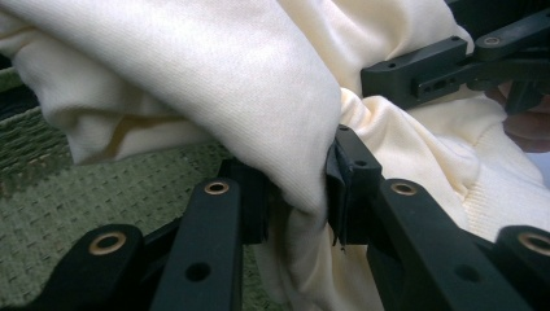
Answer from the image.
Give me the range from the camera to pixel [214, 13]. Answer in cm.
8.2
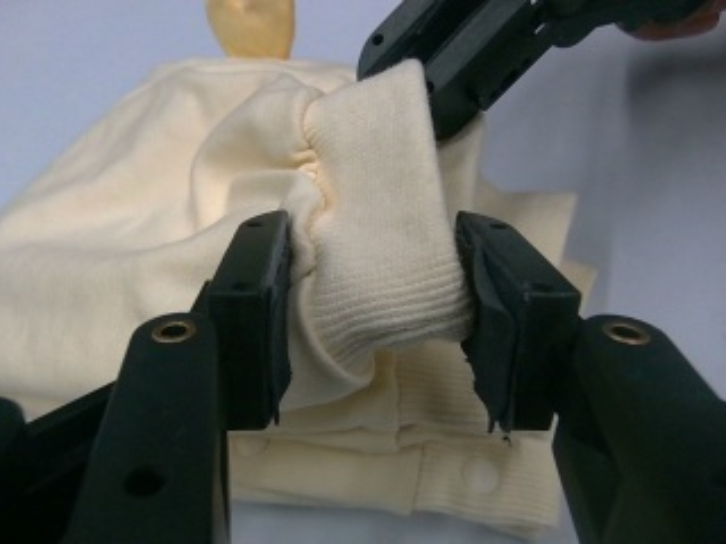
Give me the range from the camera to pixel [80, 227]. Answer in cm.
14.7
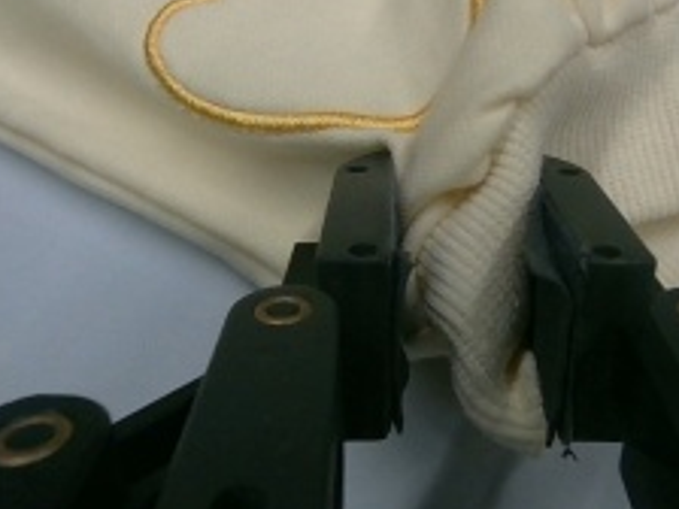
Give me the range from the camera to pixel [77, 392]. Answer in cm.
10.8
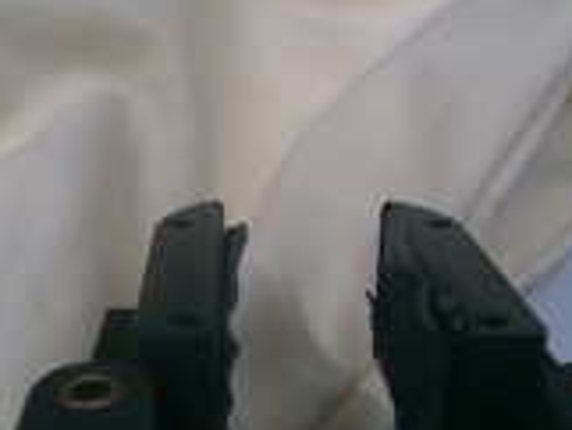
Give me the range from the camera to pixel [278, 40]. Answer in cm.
17.3
